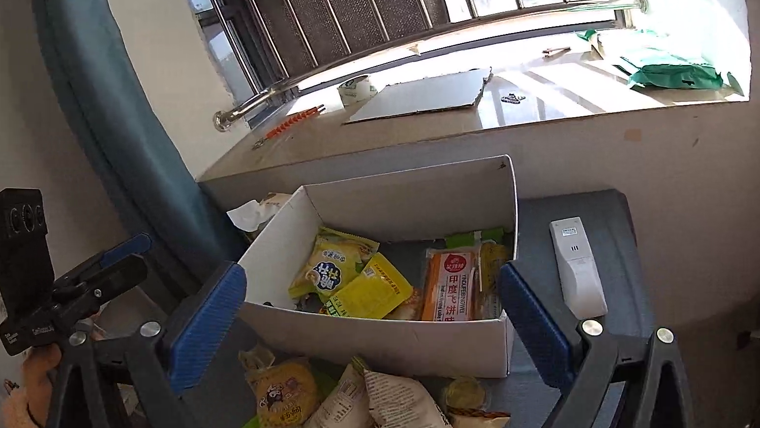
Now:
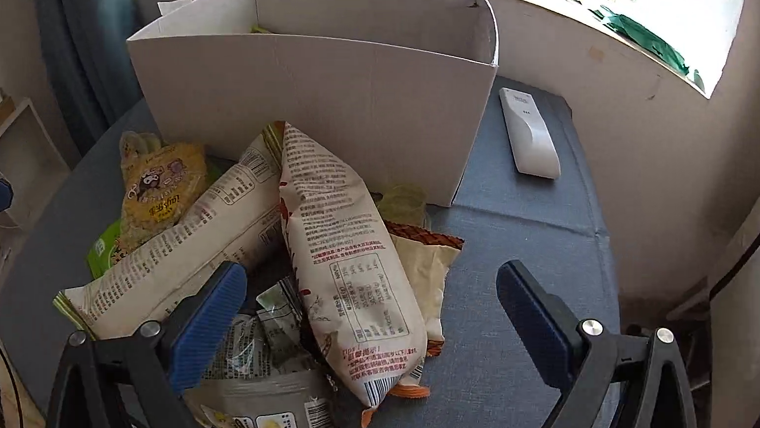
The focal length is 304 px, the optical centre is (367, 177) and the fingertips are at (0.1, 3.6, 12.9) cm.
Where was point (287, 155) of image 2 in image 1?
[369, 392]
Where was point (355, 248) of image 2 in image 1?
out of view
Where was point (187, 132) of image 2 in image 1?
[292, 348]
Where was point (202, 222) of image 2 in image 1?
out of view
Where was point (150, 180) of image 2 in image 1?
[274, 394]
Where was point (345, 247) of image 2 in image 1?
out of view
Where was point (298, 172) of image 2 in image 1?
[379, 402]
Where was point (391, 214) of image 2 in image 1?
[455, 401]
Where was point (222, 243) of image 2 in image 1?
out of view
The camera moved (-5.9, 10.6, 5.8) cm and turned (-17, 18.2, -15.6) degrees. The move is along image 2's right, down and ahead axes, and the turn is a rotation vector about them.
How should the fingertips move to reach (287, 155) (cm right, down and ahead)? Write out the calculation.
Same point in image 1: (369, 392)
Lens distortion: too large to triangulate
Depth by eye ≈ 16.5 cm
Right of the camera ≈ -4.5 cm
Down from the camera ≈ -1.2 cm
Offset = (right, down, depth) - fingertips = (-4.5, -1.2, 16.5) - (0.1, 3.6, 12.9) = (-4.6, -4.8, 3.6) cm
Is that point where the fingertips would close? no
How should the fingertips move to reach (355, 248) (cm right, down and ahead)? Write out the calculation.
Same point in image 1: out of view, so can't triangulate
Depth by eye ≈ 13.8 cm
Right of the camera = (x - centre x) × depth / focal length = (355 - 367) × 13.8 / 304 = -0.5 cm
Down from the camera = (y - centre y) × depth / focal length = (248 - 177) × 13.8 / 304 = 3.2 cm
Offset = (right, down, depth) - fingertips = (-0.5, 3.2, 13.8) - (0.1, 3.6, 12.9) = (-0.6, -0.4, 0.9) cm
Is that point where the fingertips would close? maybe
